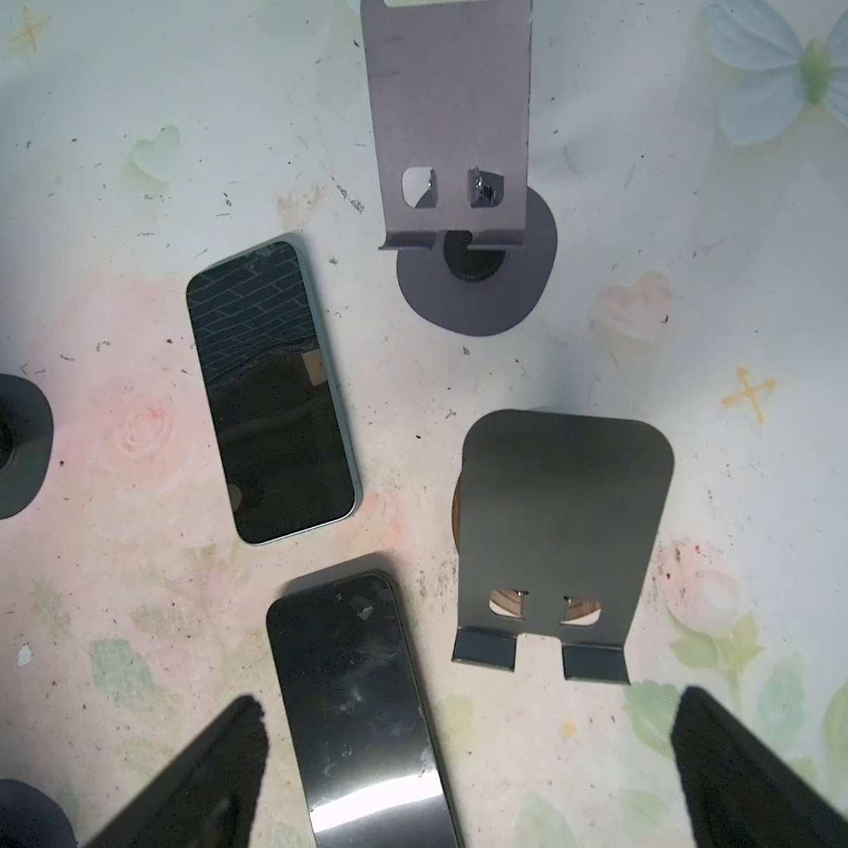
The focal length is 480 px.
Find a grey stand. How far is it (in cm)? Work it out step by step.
Position in the image: (566, 481)
Edge pixels: (460, 536), (650, 554)
Size in the image = sqrt((650 - 460)^2 + (554 - 536)^2) = 191 px
Actual size: about 6.7 cm
Distance = focal length * actual size / size in the image = 480 * 6.7 / 191 = 16.8 cm
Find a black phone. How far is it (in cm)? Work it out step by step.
Position in the image: (377, 796)
Edge pixels: (292, 737), (424, 706)
Size in the image = sqrt((424 - 292)^2 + (737 - 706)^2) = 136 px
Actual size: about 7.0 cm
Distance = focal length * actual size / size in the image = 480 * 7.0 / 136 = 24.7 cm
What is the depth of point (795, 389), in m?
0.228
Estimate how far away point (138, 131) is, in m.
0.296
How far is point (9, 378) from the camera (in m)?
0.295
